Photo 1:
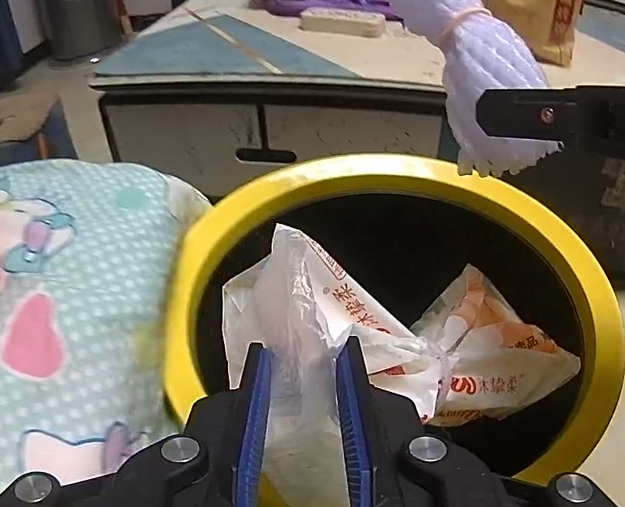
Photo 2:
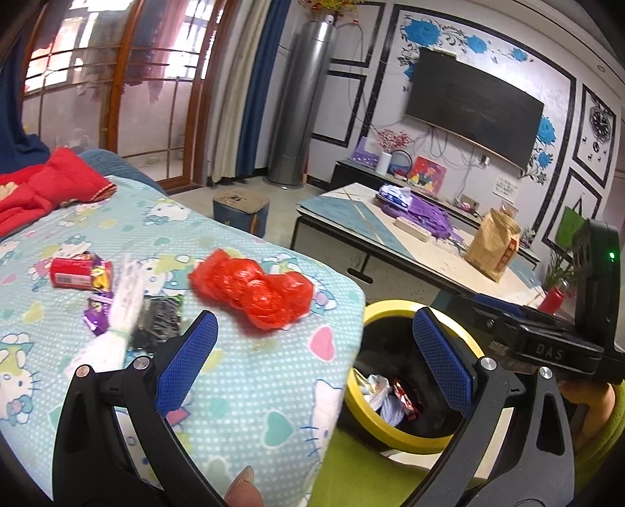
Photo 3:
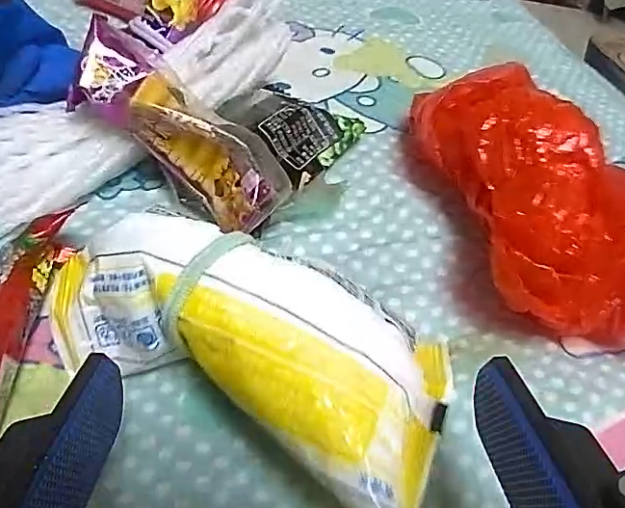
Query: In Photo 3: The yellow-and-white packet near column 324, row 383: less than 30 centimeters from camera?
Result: Yes
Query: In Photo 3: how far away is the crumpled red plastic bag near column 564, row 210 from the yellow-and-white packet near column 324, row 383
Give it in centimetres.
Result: About 8.6 centimeters
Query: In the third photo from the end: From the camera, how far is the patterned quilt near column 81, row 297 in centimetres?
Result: About 17.7 centimeters
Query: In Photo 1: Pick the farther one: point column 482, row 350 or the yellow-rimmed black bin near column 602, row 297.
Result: The yellow-rimmed black bin near column 602, row 297
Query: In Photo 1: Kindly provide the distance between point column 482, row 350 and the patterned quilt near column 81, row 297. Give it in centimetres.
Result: About 16.2 centimeters
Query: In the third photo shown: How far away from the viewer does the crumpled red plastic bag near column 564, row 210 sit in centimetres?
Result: About 15.4 centimeters
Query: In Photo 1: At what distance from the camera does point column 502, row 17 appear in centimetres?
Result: About 73.5 centimeters
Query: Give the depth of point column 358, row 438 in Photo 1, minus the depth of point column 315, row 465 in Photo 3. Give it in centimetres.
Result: -3.0 centimeters
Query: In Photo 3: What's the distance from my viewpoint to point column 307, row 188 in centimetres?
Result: About 20.9 centimeters
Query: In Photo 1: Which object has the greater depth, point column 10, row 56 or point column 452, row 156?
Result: Point column 10, row 56
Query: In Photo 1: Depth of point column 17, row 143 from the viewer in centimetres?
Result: About 101.3 centimeters
